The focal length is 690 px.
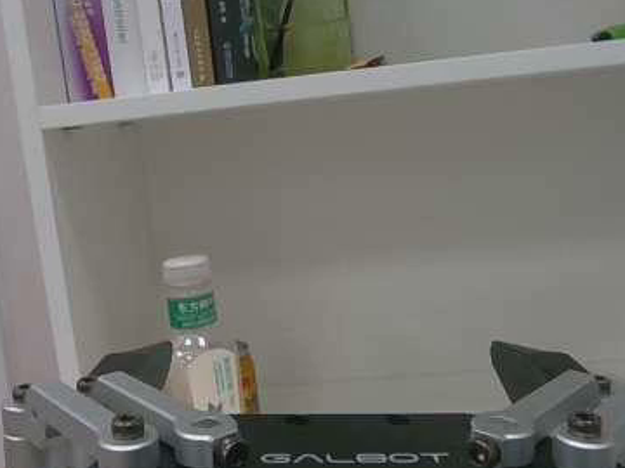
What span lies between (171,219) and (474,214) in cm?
34.9

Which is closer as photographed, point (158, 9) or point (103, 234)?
point (158, 9)

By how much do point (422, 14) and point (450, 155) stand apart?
0.157 m

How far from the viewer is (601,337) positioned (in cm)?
78.6

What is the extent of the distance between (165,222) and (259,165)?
131 millimetres

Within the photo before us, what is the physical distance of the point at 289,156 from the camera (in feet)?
2.539

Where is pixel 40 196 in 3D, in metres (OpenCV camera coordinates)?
(-0.222, -0.031, 0.553)

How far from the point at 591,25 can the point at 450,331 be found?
37.2cm

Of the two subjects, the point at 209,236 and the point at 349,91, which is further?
the point at 209,236

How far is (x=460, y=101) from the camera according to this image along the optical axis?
2.454 ft

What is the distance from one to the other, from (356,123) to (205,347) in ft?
1.031

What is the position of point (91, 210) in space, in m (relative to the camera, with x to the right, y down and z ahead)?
(-0.206, -0.022, 0.629)

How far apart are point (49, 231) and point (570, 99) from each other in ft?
1.800

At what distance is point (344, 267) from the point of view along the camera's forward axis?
0.793 metres

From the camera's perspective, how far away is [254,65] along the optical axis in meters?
0.623

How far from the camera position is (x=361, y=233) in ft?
2.574

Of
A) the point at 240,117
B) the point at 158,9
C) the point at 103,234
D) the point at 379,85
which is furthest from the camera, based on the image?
the point at 240,117

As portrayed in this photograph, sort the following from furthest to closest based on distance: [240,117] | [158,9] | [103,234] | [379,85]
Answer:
[240,117] > [103,234] > [158,9] > [379,85]

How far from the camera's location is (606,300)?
77.8 cm

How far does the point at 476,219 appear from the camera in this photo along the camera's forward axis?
772 millimetres

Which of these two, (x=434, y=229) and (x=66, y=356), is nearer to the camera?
(x=66, y=356)

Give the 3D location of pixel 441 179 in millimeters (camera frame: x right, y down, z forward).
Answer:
(144, -62, 766)

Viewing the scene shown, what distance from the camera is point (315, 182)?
77.8 centimetres
